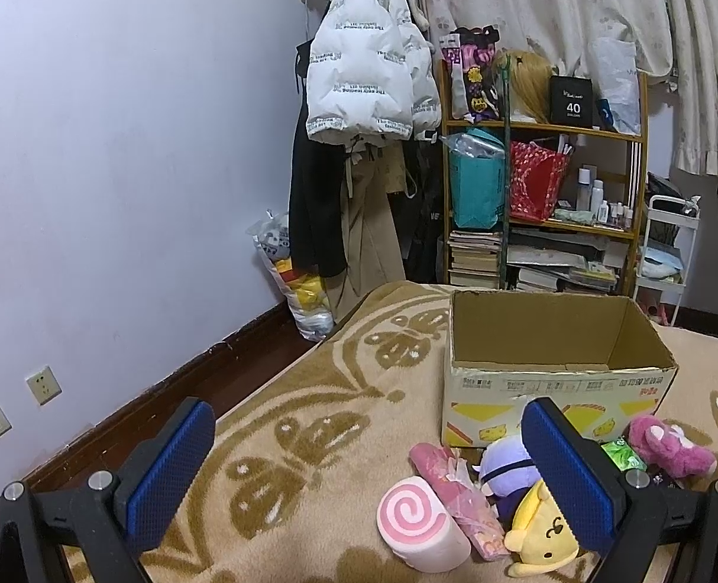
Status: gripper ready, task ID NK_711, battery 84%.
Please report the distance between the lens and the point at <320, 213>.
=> 113.6 centimeters
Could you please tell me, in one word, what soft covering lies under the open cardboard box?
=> Blanket
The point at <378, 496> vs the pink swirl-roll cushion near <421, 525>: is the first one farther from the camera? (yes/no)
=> yes
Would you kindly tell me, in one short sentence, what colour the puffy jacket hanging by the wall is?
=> The puffy jacket is white.
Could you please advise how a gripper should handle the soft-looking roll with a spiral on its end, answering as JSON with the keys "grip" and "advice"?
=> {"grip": "gentle", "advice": "Close the jaws slowly around its sides, squeeze lightly, and lift it clear of the neighbouring toys."}
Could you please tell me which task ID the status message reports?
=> The task ID is NK_711.
